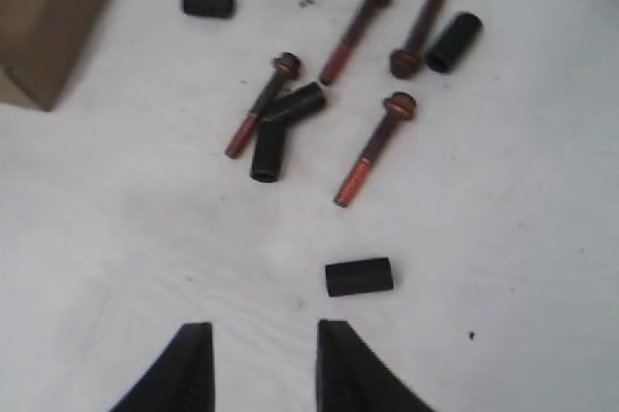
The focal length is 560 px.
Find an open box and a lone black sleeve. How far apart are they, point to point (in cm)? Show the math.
Open box: at (6, 41), depth: about 42.5 cm
Lone black sleeve: at (357, 277), depth: about 29.4 cm
Gap in the image plane: about 29.0 cm
Depth gap = 42.5 - 29.4 = 13.1 cm
Straight-line distance = sqrt(gap in the image plane^2 + depth gap^2) = sqrt(29.0^2 + 13.1^2) = 31.8 cm
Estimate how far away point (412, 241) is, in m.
0.307
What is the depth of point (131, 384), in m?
0.315
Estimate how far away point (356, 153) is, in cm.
33.3
